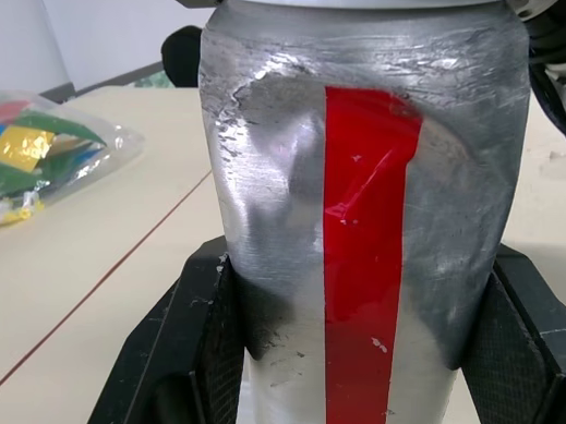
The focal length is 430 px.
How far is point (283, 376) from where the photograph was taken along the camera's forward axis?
0.264 ft

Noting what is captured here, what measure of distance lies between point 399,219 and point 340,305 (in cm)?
1.7

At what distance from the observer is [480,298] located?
0.072 m

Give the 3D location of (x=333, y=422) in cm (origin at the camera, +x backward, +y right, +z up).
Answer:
(-8.1, 1.0, -4.0)

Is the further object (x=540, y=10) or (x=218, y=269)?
(x=540, y=10)

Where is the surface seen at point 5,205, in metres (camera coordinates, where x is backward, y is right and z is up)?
(-0.339, -0.213, 0.005)

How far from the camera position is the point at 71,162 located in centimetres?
38.4

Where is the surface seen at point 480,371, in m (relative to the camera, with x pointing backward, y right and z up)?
(-0.075, 0.036, -0.029)

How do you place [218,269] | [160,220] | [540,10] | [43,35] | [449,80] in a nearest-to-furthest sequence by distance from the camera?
[449,80] → [218,269] → [540,10] → [160,220] → [43,35]

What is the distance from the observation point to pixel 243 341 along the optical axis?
0.087 meters

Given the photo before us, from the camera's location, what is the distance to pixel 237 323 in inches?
3.23

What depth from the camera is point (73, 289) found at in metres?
0.283

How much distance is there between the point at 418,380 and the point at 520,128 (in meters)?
0.046

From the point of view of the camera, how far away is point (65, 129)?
39.6 cm

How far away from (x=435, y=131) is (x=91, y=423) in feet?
0.198

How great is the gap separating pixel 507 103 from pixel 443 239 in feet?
0.070

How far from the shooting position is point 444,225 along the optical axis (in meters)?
0.061

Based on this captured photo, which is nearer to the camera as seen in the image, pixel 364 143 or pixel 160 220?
pixel 364 143

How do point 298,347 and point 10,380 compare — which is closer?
point 298,347

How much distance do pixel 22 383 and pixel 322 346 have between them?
0.215 m

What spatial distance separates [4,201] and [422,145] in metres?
0.367

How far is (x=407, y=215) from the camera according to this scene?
0.196ft

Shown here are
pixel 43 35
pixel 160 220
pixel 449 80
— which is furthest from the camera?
pixel 43 35
